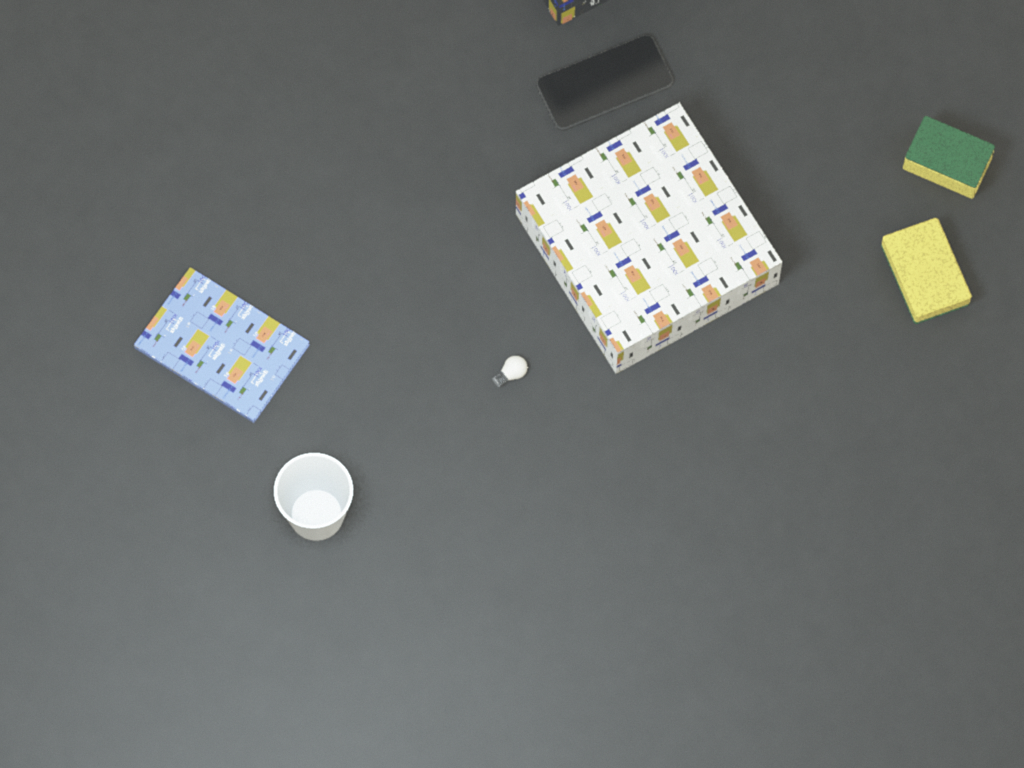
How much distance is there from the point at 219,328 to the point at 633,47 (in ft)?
2.025

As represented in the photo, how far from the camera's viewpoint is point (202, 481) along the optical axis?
5329 millimetres

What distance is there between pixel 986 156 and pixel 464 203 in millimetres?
631

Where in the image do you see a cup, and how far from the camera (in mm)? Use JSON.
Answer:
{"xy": [314, 495], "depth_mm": 5319}

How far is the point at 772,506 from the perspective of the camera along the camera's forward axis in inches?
209.47

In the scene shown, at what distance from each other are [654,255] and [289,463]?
503 millimetres

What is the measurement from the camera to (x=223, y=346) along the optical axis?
5373 mm

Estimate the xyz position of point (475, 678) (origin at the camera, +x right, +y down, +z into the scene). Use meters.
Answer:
(-0.042, 0.343, 5.250)

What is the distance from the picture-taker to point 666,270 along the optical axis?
17.509ft

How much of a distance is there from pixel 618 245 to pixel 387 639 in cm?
54.2

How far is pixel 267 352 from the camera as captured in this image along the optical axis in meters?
5.371

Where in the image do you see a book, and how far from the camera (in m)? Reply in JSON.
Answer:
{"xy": [221, 345], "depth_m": 5.374}

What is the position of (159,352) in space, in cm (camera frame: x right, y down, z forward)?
(-41.9, -3.7, 537.1)

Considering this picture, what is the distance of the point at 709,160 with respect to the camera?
538.3 centimetres

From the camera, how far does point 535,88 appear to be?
216.40 inches

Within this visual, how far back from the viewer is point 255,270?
5.417 m
